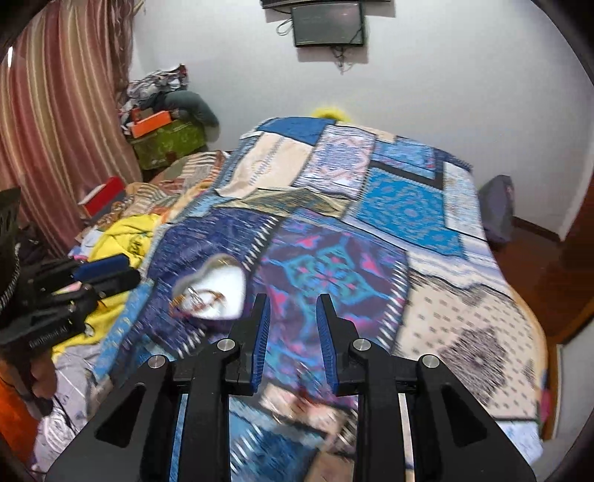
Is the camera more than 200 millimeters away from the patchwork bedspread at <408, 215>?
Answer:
yes
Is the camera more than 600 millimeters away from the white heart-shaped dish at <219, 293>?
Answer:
no
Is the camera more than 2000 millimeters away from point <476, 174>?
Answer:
no
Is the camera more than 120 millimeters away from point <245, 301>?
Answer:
yes
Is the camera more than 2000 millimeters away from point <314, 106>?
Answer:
no
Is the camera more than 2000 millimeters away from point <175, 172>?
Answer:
no
